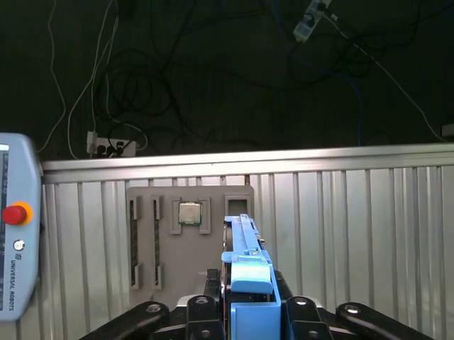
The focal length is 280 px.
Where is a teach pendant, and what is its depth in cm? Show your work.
Pixel: (13, 234)
Endpoints: (21, 134), (21, 316)
Size in pixels = 316 - 134 = 182 px
Real size ≈ 28.6 cm
Depth = focal length · real size / size in pixels = 280 · 28.6 / 182 = 44.0 cm
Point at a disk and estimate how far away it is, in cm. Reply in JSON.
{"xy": [245, 248], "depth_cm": 16.1}
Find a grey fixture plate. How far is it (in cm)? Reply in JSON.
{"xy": [145, 241], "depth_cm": 45.4}
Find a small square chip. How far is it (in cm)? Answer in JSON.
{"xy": [189, 212], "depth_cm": 44.4}
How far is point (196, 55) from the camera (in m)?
1.30
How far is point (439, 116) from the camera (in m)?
1.31
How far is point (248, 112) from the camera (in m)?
1.31
